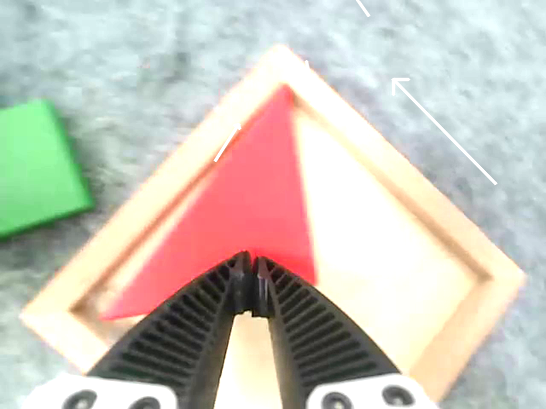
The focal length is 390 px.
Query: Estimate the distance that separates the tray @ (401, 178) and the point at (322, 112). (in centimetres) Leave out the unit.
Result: 3.9
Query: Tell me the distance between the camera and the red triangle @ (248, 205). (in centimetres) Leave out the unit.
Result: 13.9
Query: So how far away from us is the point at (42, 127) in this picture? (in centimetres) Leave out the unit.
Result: 13.0
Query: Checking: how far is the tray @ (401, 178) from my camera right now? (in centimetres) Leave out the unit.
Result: 14.6
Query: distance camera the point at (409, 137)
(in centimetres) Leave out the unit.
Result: 15.6
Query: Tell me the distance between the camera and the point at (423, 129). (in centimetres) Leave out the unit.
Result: 15.7
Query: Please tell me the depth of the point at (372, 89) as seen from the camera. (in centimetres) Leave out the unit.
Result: 15.6
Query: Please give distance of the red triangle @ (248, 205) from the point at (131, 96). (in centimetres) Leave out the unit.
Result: 6.0
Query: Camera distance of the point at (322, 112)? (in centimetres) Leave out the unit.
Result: 14.4
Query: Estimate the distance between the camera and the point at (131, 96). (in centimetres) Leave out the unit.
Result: 14.5
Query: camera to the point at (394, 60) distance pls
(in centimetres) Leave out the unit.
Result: 15.8
